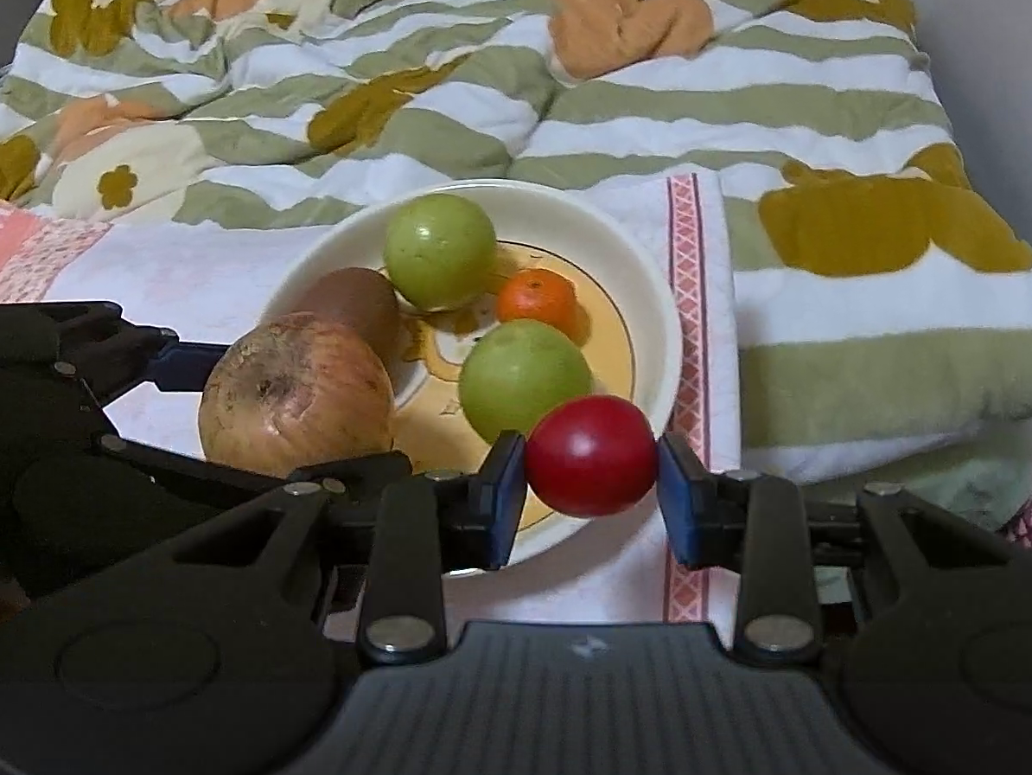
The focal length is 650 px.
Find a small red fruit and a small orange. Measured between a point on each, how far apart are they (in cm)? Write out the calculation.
Small red fruit: pixel (590, 455), depth ~ 13.4 cm
Small orange: pixel (533, 295), depth ~ 28.0 cm
Gap in the image plane ~ 4.1 cm
Depth gap = 28.0 - 13.4 = 14.6 cm
Total distance = sqrt(gap in the image plane**2 + depth gap**2) = sqrt(4.1**2 + 14.6**2) = 15.2 cm
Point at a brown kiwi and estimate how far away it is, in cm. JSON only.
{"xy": [360, 298], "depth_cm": 27.4}
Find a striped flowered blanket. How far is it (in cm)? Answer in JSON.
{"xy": [394, 60], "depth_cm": 82.4}
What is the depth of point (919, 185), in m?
0.468
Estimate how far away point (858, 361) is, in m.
0.419
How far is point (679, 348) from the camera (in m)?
0.259
